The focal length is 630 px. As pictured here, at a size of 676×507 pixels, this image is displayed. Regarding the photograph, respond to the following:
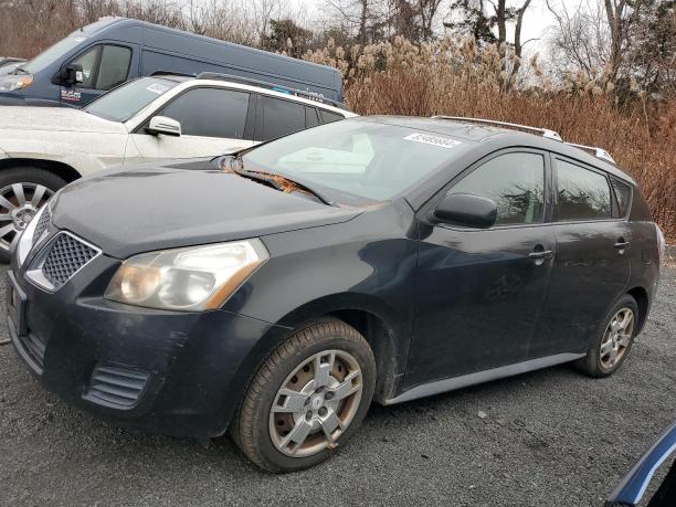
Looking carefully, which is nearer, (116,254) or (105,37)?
(116,254)

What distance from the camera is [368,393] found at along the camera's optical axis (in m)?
2.94

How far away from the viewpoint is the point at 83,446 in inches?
107

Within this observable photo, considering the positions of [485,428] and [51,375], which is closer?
[51,375]

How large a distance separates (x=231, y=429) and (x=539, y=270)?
6.23 feet

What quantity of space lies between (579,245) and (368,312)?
5.42 ft

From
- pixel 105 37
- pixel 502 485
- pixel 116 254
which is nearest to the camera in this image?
pixel 116 254

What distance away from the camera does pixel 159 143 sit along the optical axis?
5.58 meters

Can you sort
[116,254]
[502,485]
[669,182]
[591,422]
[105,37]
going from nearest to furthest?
[116,254] → [502,485] → [591,422] → [105,37] → [669,182]

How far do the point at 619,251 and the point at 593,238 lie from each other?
338 mm

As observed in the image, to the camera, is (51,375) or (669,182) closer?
(51,375)

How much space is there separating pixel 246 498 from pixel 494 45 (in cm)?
1058

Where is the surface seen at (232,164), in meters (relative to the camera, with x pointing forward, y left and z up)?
(3.72, 0.63, 0.53)

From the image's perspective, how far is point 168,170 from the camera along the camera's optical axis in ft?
11.1

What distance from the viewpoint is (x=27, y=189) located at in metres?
4.97

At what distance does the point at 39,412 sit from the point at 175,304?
1105 millimetres

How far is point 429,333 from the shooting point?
3074 mm

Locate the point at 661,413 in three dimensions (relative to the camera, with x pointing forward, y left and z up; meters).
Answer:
(4.08, -2.08, -1.03)

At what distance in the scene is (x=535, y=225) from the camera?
355 cm

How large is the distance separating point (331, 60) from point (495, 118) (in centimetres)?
354

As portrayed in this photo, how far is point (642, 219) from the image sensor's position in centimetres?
449

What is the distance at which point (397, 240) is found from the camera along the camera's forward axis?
289 cm

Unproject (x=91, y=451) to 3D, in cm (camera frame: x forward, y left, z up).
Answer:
(270, 106, -85)
